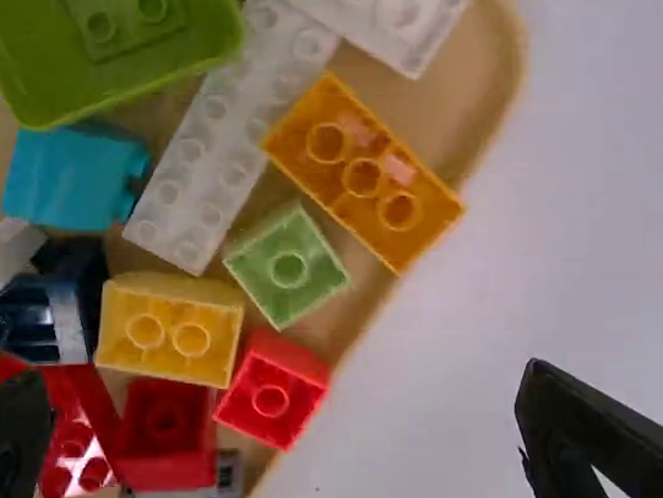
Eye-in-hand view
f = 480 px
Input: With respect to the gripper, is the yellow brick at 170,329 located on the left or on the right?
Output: left
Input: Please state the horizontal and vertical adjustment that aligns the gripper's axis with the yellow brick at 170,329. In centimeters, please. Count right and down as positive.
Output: -4, 4
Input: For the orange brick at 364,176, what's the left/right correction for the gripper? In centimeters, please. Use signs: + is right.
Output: 3
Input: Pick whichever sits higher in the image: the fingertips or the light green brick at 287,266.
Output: the light green brick at 287,266
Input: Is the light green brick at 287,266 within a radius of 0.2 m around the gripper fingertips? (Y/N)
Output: Y
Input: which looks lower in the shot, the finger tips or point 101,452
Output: point 101,452
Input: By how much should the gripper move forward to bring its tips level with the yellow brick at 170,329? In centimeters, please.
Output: 6
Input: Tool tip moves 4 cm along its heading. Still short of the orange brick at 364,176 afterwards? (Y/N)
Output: Y
